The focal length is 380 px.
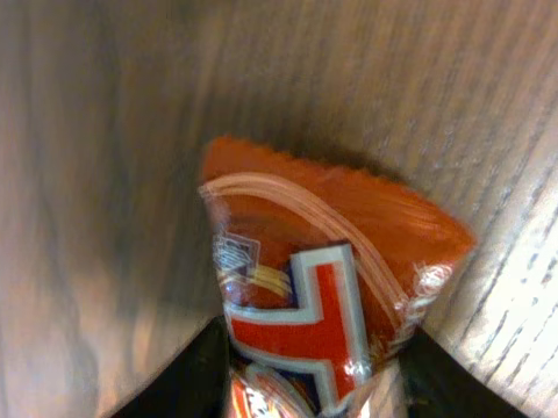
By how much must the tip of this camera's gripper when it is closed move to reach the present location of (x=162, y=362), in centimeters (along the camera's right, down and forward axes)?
(-4.2, 1.3, 2.3)

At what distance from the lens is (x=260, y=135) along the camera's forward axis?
8.9cm

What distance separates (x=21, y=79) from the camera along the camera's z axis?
10.2cm

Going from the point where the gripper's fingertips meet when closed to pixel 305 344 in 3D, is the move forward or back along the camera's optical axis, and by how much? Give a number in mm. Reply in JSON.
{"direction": "back", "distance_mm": 23}

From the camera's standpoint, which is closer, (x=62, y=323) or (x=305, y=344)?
(x=305, y=344)

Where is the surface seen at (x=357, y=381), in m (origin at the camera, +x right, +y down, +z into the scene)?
(0.015, 0.033, 0.071)

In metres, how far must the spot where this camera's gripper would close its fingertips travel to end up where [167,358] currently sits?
0.047

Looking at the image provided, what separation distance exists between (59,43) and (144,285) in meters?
0.067

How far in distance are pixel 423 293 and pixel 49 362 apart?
0.414 feet

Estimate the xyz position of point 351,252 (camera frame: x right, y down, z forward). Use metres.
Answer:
(0.014, 0.008, 0.071)

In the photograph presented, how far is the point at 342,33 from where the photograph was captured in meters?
0.079

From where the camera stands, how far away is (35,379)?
135 mm

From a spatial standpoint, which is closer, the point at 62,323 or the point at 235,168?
the point at 235,168

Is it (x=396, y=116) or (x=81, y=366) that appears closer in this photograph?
(x=396, y=116)

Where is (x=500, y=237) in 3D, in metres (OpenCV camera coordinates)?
(0.050, 0.006, 0.082)

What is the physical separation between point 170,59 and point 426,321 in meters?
0.089

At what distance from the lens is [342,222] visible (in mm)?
72

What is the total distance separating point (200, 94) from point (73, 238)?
59mm

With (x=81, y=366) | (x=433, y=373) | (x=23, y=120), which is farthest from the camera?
(x=81, y=366)

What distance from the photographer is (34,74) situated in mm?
101

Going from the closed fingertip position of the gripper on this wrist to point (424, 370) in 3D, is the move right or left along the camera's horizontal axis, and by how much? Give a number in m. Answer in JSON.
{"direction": "right", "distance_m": 0.021}

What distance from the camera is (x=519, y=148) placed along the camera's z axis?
7.6 cm

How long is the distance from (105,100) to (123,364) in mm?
81

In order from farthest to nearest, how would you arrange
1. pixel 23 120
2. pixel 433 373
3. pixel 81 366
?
pixel 81 366 > pixel 23 120 > pixel 433 373

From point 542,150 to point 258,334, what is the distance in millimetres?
70

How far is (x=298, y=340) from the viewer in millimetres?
73

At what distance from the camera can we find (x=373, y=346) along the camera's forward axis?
2.80 inches
